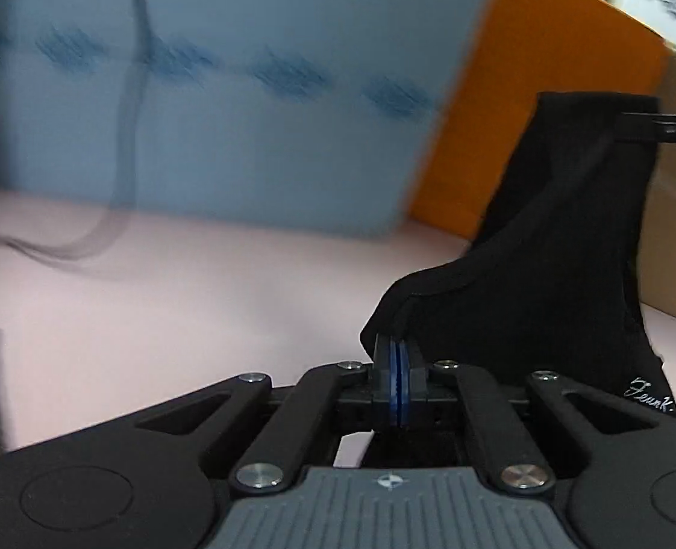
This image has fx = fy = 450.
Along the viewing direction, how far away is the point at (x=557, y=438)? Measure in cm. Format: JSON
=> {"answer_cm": 7.2}
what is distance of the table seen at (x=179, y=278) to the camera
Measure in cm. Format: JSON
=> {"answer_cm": 31.2}
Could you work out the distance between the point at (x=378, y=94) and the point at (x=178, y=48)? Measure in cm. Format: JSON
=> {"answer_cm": 15.8}
